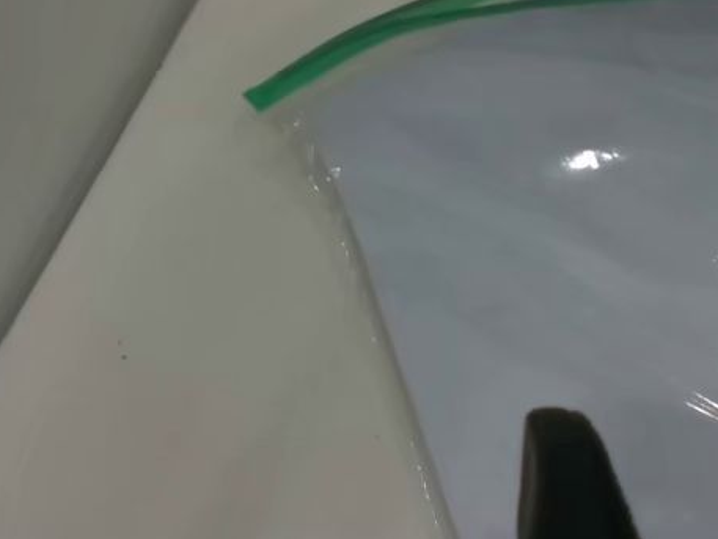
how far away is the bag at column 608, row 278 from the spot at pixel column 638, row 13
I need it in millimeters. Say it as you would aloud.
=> One hundred five millimetres.
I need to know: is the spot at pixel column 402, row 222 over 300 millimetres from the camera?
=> Yes.
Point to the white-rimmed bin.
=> Not in view.
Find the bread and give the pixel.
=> Not found.
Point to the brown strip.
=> Not in this picture.
